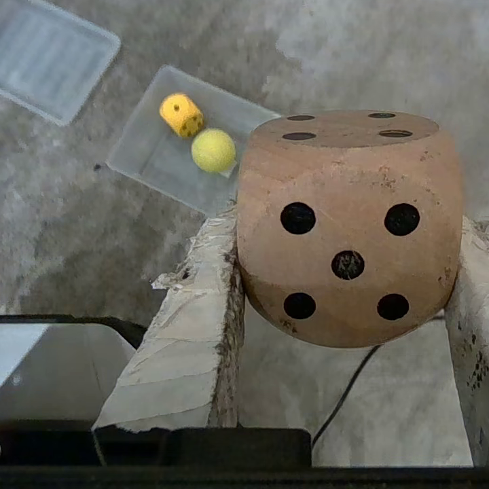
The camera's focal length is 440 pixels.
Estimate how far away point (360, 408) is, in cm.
62.7
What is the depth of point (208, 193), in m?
0.697
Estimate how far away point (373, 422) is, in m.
0.623
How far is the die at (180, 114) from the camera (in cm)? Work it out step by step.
True size: about 5.1 cm
Endpoints: (169, 125), (194, 103)
Size in pixels = sqrt((194 - 169)^2 + (125 - 103)^2) = 33 px
Depth = focal length * true size / size in pixels = 440 * 5.1 / 33 = 68.0 cm
